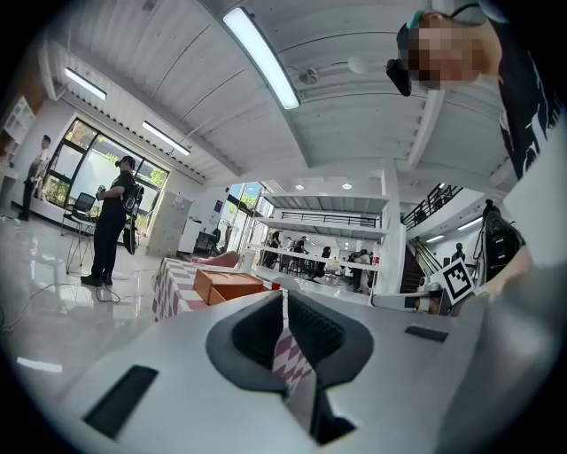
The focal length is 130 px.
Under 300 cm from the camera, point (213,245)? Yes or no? no
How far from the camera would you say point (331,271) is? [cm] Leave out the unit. 761.2
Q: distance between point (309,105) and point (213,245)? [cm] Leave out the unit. 504.6
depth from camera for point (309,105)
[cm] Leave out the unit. 141.1
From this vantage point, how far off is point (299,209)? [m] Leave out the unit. 2.540
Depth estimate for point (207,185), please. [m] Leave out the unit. 4.110
